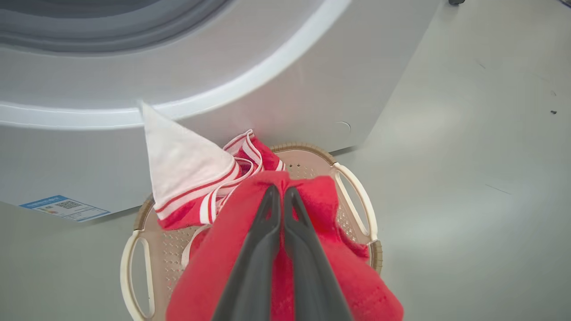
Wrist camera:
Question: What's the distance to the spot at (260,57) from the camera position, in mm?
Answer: ~227 mm

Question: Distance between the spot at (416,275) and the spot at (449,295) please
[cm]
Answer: ~8 cm

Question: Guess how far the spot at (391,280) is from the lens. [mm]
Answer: ~424 mm

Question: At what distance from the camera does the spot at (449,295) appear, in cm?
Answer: ~44 cm

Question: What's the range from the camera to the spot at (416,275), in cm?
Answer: ~44 cm

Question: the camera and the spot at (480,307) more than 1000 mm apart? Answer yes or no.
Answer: no

